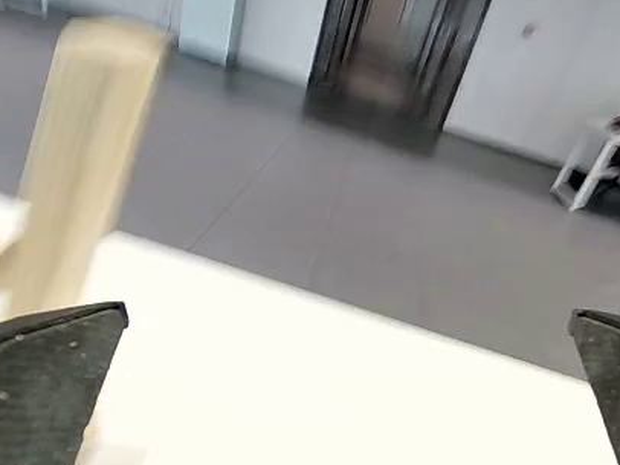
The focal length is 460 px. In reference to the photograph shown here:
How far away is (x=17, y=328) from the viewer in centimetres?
7.3

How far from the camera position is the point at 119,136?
194 millimetres

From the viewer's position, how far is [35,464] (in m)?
0.072

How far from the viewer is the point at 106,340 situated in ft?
0.306

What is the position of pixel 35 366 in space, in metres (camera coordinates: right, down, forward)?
(-0.042, 0.021, 0.074)

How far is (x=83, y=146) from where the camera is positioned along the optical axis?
18.9 centimetres

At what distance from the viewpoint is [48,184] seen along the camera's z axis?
0.193 meters

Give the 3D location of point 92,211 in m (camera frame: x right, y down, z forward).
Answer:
(-0.088, -0.008, 0.200)

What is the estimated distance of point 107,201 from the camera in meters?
0.203

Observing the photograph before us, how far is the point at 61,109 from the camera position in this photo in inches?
7.31

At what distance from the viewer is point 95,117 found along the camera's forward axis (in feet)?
0.610

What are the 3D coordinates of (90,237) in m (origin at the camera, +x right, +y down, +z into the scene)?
(-0.092, 0.003, 0.206)
